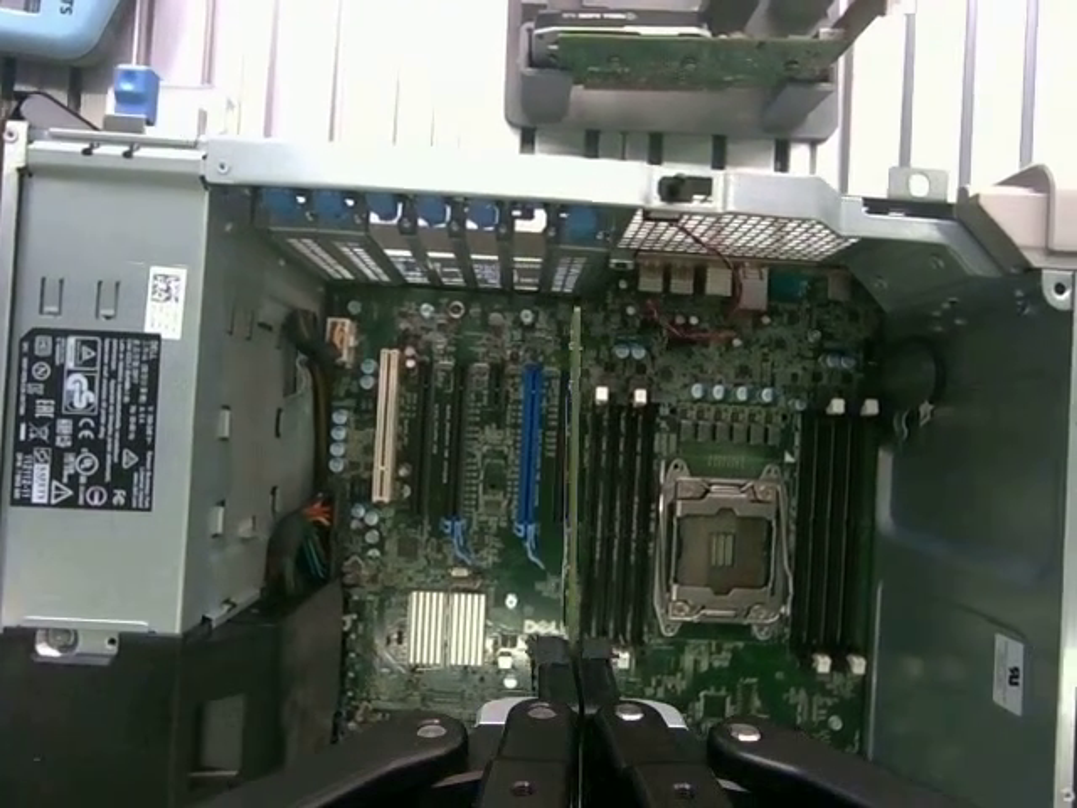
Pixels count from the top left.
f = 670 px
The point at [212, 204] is sixteen centimetres above the table.
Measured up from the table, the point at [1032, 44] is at zero centimetres.
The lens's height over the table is forty-one centimetres.
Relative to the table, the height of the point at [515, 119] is zero centimetres.
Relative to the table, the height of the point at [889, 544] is four centimetres.
